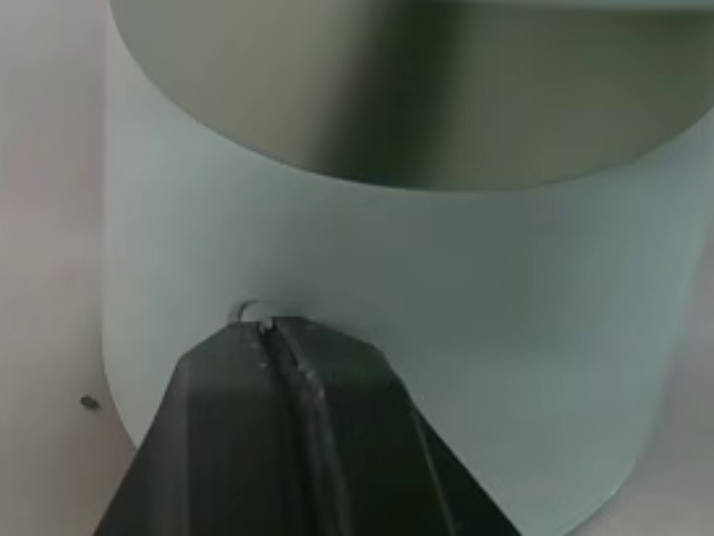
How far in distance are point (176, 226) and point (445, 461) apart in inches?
1.59

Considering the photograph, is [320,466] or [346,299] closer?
[320,466]

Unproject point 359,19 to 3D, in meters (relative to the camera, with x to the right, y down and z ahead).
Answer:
(0.000, -0.019, 0.082)

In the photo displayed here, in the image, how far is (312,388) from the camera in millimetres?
82

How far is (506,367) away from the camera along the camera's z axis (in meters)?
0.104

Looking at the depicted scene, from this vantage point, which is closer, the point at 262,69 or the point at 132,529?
the point at 132,529

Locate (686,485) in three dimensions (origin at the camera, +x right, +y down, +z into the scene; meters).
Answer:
(0.041, 0.028, 0.136)

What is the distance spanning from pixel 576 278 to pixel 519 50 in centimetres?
2.7

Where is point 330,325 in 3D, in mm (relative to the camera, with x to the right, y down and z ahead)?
(-3, 5, 97)

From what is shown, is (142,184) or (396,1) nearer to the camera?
(396,1)

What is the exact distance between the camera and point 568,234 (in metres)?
0.097

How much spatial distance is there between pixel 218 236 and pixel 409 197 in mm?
20

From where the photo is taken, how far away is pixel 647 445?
0.139m

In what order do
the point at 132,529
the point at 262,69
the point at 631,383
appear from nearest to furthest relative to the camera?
the point at 132,529
the point at 262,69
the point at 631,383

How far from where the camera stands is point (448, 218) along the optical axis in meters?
0.091

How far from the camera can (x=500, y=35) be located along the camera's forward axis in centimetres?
8.2

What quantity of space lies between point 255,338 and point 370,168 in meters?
0.018

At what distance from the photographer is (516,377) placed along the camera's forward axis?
10.6 cm

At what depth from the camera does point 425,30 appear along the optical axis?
8.1cm

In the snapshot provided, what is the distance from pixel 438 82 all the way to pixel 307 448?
31 mm

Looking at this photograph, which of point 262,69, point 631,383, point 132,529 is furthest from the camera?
point 631,383

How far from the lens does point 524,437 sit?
113 mm

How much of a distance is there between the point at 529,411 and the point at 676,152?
0.030m
